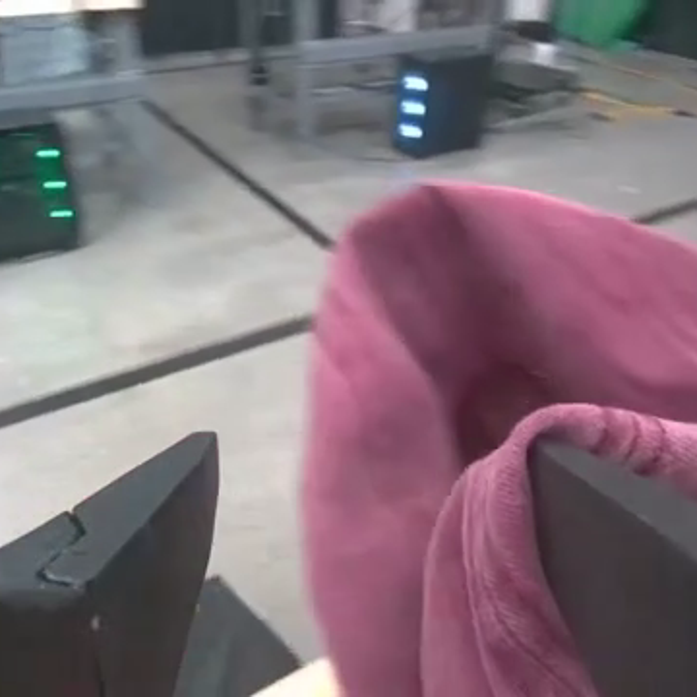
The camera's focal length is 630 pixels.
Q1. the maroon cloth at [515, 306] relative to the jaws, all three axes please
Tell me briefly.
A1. 4.9 centimetres to the right, 0.5 centimetres up and 8.5 centimetres forward to get there.

